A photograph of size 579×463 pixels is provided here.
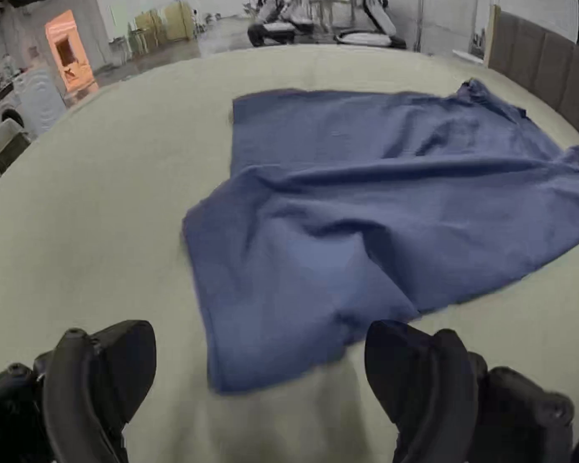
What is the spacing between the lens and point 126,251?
17.1cm

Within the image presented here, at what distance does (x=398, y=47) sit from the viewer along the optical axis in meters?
1.755

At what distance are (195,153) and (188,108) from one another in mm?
159

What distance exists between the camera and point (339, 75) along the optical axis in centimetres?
41.6

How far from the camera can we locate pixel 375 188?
7.87 inches

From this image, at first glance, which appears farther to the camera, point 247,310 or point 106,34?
point 106,34

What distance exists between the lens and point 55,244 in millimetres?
176

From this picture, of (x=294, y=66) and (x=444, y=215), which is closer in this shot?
(x=444, y=215)

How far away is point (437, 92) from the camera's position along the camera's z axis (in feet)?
1.247

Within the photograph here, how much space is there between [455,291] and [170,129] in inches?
15.09

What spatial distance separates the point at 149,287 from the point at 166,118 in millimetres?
307

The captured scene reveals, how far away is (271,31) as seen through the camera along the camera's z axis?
8.308ft

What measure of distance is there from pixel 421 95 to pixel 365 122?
0.572ft

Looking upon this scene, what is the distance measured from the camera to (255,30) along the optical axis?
253.8 centimetres

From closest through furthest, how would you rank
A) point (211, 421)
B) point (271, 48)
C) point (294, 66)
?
point (211, 421) < point (294, 66) < point (271, 48)

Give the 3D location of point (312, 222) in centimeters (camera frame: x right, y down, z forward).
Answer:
(1.8, -0.6, 17.8)

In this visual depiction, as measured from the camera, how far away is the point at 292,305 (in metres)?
0.142

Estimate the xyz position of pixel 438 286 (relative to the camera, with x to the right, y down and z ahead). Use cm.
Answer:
(10.5, 4.0, 14.5)

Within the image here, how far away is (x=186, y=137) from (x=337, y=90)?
0.264 metres

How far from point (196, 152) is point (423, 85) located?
483 mm

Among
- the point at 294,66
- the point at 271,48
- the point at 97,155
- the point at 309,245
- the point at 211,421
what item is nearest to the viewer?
the point at 211,421

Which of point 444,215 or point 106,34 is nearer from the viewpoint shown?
point 444,215

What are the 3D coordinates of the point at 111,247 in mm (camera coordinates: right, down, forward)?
(-160, 17, 174)
